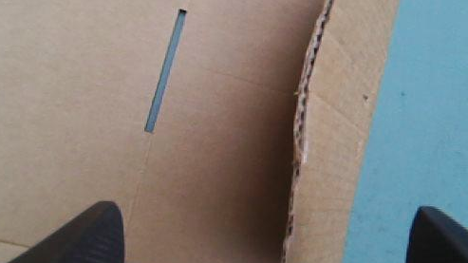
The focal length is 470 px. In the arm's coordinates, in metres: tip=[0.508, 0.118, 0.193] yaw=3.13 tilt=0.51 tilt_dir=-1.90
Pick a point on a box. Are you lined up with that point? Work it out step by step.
Box: pixel (173, 64)
Going straight down, the gripper lands at: (226, 206)
Gap right in the image ≈ -0.028 m
Gap up in the image ≈ 0.067 m
Image right, in the arm's axes = (cos(yaw), sin(yaw)) = (cos(3.13), sin(3.13)) = (-1.000, 0.012)
Image up, in the arm's axes = (-sin(yaw), cos(yaw)) = (-0.012, -1.000)
Move = gap right × image right + gap up × image up = -0.028 × (-1.000, 0.012) + 0.067 × (-0.012, -1.000) = (0.027, -0.067) m
Goal = tip + move = (0.508, 0.118) + (0.027, -0.067) = (0.535, 0.051) m
Distance to move = √(0.027² + (-0.067)²) = 0.072 m
Lined up (within 0.02 m)? 0.072 ≥ 0.02, so no
